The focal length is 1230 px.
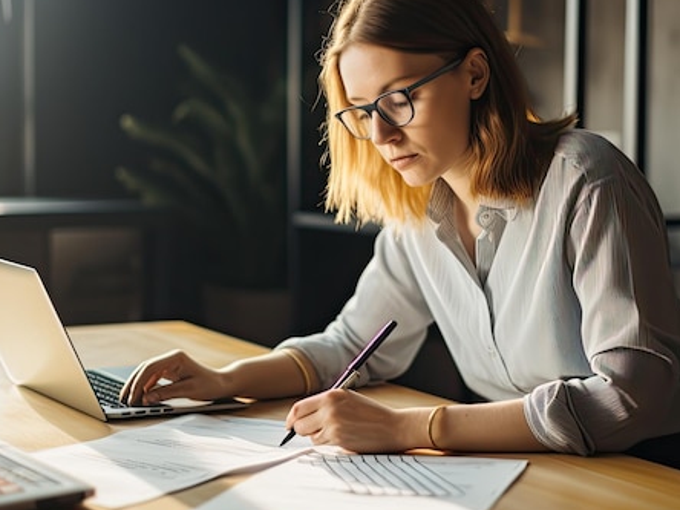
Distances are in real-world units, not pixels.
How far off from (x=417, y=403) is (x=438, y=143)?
38cm

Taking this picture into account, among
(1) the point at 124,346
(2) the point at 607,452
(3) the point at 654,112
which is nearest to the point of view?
(2) the point at 607,452

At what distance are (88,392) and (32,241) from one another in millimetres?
2355

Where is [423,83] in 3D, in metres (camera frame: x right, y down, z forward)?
(0.12, -0.24, 1.73)

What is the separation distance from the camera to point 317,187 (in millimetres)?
4193

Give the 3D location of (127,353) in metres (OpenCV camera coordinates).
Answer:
(-0.36, 0.17, 2.12)

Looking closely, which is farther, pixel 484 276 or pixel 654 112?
pixel 654 112

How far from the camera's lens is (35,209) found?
13.0ft

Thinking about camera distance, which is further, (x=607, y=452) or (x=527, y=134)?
(x=527, y=134)

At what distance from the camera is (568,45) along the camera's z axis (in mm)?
3093

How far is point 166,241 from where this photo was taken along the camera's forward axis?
13.9 feet

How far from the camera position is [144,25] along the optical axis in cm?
447

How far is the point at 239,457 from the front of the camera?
4.77 feet

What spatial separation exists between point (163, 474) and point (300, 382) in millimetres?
501

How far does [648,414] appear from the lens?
5.01 ft

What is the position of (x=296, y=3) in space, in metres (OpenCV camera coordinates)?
(-0.14, -0.82, 4.02)

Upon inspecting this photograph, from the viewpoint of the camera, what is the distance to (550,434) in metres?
1.48

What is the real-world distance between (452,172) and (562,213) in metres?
0.24

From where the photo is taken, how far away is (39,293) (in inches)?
63.0

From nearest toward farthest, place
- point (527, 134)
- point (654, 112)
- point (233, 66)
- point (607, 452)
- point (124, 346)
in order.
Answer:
point (607, 452)
point (527, 134)
point (124, 346)
point (654, 112)
point (233, 66)

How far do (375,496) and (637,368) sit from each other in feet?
1.38

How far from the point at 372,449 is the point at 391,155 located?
490 millimetres
